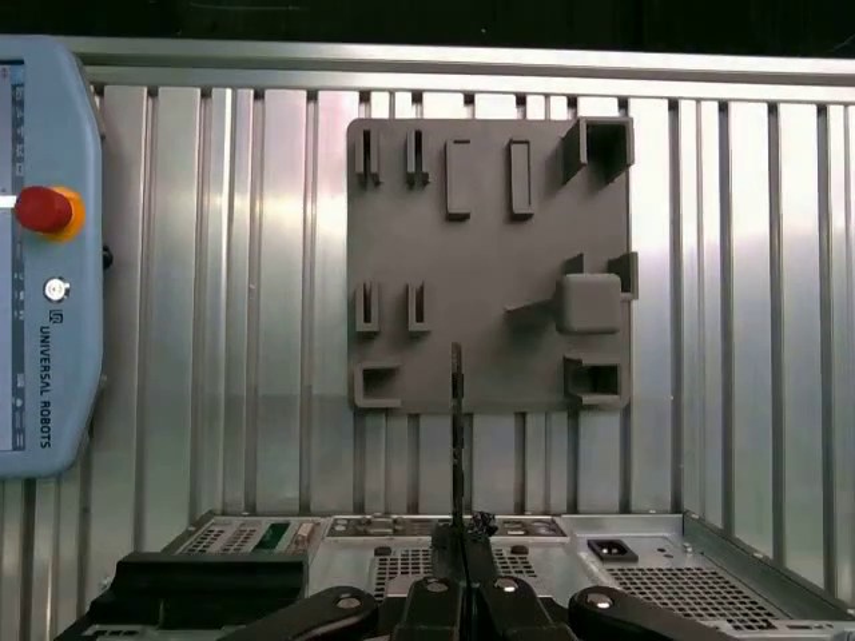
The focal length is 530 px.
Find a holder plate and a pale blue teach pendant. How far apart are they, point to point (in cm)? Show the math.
Holder plate: pixel (482, 255), depth ≈ 39.0 cm
Pale blue teach pendant: pixel (40, 266), depth ≈ 34.3 cm
Gap across the image ≈ 29.5 cm
Depth gap = 39.0 - 34.3 = 4.7 cm
Straight-line distance = √(gap across the image² + depth gap²) = √(29.5² + 4.7²) = 29.9 cm
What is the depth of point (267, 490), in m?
0.384
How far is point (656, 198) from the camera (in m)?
0.403
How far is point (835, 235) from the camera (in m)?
0.407
